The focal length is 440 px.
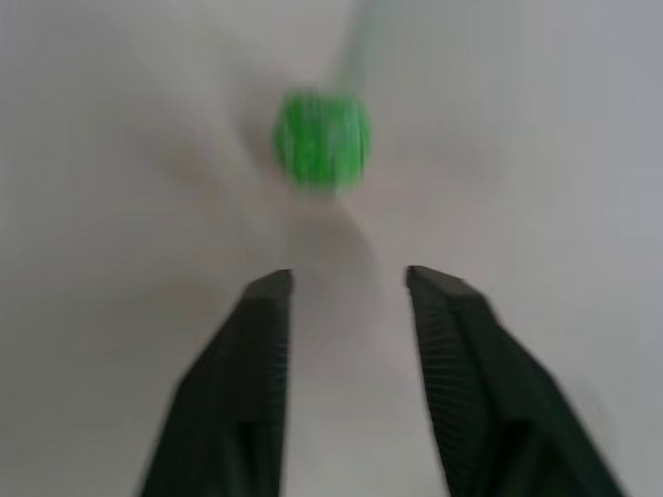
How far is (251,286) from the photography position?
0.085m

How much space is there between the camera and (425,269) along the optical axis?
9.8 cm

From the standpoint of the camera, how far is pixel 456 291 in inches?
3.13

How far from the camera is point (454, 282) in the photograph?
0.086 m

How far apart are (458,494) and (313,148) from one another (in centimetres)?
7.5

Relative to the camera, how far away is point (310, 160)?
0.341 ft

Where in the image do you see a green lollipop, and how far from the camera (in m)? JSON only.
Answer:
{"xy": [322, 135], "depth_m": 0.103}

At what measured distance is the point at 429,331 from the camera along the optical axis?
0.087 m

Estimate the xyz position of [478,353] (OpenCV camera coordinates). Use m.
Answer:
(0.022, 0.016, 0.067)

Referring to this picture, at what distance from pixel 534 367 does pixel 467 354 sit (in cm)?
1.0

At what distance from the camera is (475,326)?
7.1 centimetres

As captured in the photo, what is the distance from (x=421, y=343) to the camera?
94 millimetres

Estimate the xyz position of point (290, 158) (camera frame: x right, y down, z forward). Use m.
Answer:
(-0.010, -0.022, 0.104)
